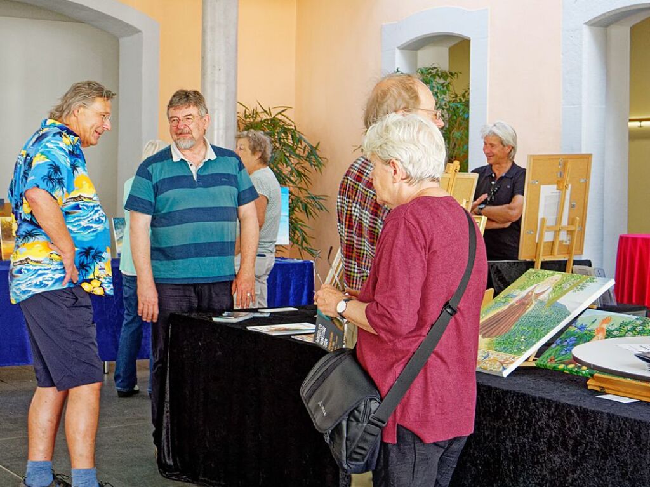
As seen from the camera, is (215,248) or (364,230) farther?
(215,248)

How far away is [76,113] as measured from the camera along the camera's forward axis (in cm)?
349

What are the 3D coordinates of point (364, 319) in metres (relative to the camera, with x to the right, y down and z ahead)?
(0.09, 0.18, 2.11)

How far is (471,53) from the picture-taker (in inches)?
297

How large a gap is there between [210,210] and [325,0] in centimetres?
583

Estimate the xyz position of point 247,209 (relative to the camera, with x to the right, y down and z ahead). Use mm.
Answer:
(-356, -158, 4160)

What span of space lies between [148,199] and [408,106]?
5.32ft

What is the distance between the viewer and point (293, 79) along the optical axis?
32.0ft

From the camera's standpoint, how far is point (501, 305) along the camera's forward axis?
2.77 metres

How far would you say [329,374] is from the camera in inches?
86.1

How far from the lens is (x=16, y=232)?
3.44 meters

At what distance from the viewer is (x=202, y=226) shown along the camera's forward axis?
3.93 meters

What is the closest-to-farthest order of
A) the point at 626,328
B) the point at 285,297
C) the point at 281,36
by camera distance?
the point at 626,328 < the point at 285,297 < the point at 281,36

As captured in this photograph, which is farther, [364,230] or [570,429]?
[364,230]

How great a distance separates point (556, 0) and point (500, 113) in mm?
974

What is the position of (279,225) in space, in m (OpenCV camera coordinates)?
(-0.30, -0.12, 6.04)

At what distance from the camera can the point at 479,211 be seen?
18.1 ft

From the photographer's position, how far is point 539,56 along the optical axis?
22.6 ft

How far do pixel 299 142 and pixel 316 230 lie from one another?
95cm

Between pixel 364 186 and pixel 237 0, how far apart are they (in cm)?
507

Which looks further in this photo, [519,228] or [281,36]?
[281,36]

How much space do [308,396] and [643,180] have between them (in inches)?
421

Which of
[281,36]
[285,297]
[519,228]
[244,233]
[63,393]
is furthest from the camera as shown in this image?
[281,36]
